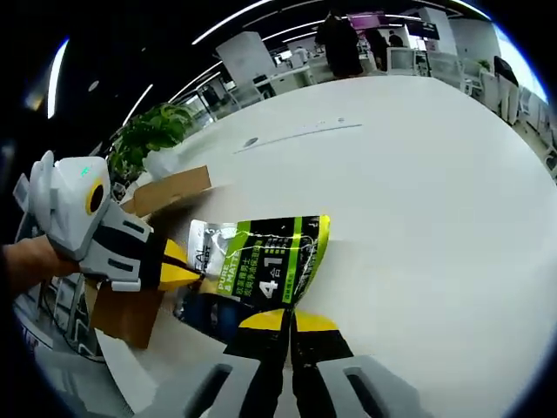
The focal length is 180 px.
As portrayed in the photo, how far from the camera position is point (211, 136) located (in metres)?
0.686

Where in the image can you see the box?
(127, 315)

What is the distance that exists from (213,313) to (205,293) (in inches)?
0.96

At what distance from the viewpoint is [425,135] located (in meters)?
0.201

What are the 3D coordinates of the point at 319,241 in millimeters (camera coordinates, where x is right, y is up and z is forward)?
(25, -13, 138)

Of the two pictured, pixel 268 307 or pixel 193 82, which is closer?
pixel 268 307

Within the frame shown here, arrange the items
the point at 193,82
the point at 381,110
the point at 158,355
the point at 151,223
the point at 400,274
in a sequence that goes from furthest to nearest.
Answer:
the point at 193,82
the point at 151,223
the point at 381,110
the point at 158,355
the point at 400,274

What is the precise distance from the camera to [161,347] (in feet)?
0.481

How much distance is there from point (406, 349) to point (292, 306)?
89mm

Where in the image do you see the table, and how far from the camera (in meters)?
(418, 174), 0.166 meters

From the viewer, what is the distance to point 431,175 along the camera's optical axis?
0.515 feet

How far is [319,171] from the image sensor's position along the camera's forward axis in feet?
0.764

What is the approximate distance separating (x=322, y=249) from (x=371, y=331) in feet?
0.233

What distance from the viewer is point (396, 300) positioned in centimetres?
10.7

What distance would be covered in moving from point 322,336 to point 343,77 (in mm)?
2814

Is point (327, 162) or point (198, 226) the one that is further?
point (327, 162)

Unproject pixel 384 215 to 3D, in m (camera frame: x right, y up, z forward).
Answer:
(0.091, 0.008, 0.155)

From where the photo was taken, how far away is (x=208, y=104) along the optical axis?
14.421ft

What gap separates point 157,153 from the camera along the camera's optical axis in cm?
53.2
